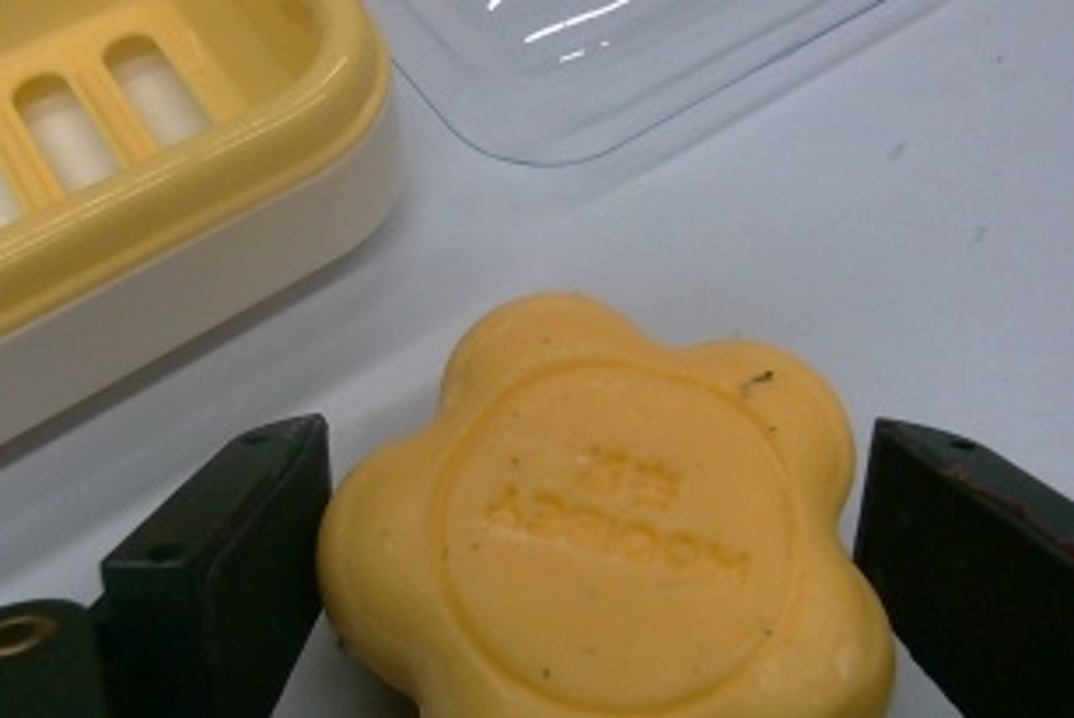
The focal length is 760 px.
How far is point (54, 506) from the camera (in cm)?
11.5
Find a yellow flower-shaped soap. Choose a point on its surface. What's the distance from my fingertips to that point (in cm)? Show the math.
Where the fingertips would meet: pixel (589, 471), depth ≈ 11.4 cm
Yellow flower-shaped soap: pixel (592, 586), depth ≈ 6.9 cm
Ahead = object depth - fingertip depth = 6.9 - 11.4 = -4.5 cm
Right of the fingertips ≈ -0.3 cm
Down from the fingertips ≈ 0.8 cm
Distance = √(ahead² + right² + down²) = √((-4.5)² + (-0.3)² + 0.8²) = 4.6 cm
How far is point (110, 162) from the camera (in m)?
0.14
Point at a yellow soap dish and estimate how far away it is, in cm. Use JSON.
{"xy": [33, 141], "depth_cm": 13.4}
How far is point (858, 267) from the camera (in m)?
0.13
